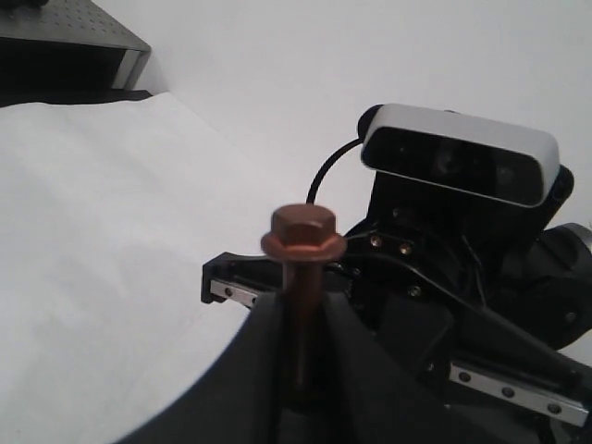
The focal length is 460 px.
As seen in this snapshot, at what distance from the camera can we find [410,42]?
26.44 inches

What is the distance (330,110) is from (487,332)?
59.6cm

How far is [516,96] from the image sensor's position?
649 millimetres

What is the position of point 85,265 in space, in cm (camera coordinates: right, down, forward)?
(-17.6, 5.3, 38.4)

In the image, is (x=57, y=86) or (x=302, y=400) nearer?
(x=302, y=400)

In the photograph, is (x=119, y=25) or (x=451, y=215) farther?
(x=119, y=25)

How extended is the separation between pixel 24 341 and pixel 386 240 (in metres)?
0.254

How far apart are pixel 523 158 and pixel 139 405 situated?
0.285 metres

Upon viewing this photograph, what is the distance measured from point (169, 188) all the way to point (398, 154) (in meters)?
0.426

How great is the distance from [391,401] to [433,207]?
5.54 inches

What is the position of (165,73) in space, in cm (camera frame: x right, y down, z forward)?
(-23.2, -22.7, 80.8)

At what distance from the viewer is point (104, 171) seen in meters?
0.510

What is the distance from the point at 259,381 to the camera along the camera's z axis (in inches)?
3.00

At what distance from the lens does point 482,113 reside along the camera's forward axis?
2.195 feet

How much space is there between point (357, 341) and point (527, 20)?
66.6cm

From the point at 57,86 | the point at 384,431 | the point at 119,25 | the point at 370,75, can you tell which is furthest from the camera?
the point at 119,25

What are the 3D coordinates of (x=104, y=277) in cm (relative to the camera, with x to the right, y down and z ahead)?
(-16.1, 6.3, 38.7)

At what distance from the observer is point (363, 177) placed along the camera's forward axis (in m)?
0.750

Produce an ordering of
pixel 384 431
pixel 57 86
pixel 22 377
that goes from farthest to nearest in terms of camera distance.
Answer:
pixel 57 86 > pixel 22 377 > pixel 384 431

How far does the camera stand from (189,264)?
0.469m

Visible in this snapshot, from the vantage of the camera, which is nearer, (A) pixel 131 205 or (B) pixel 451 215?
(B) pixel 451 215

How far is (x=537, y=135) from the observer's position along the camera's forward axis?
6.81 inches

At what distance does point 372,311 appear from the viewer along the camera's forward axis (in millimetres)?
189
